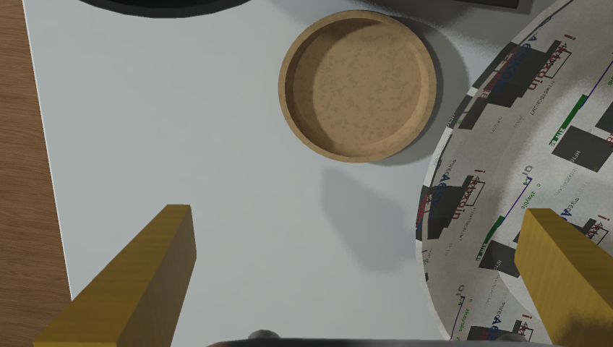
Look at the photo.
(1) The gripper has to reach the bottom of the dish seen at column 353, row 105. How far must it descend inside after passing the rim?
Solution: 6mm
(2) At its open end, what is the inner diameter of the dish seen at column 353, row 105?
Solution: 52mm
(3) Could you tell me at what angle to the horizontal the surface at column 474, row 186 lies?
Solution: 31 degrees
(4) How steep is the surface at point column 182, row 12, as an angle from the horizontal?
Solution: 0 degrees
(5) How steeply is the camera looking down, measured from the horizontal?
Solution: 63 degrees
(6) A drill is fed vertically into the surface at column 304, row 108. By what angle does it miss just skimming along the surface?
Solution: 90 degrees
